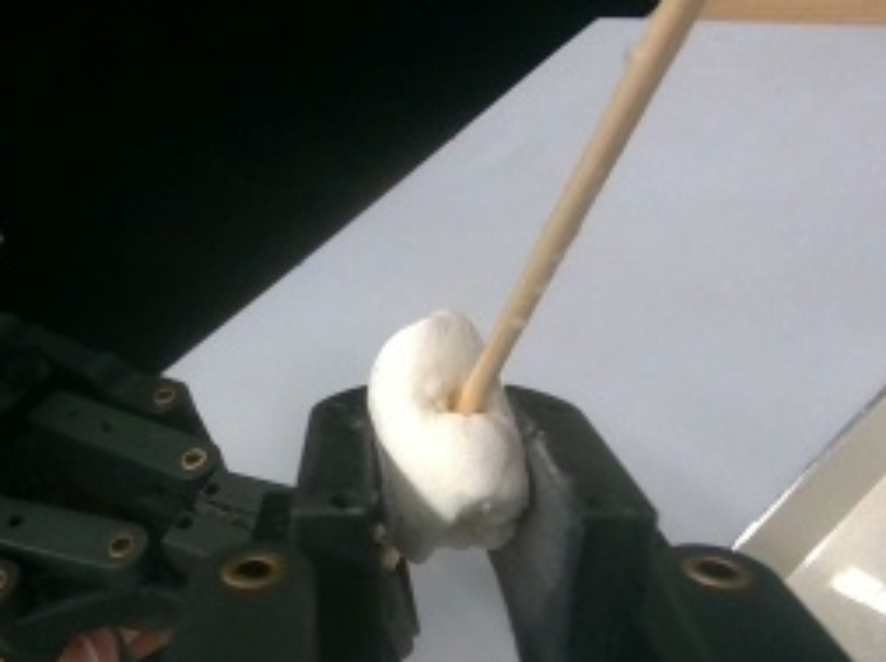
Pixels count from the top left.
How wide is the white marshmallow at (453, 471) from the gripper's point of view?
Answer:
It measures about 0.6in.
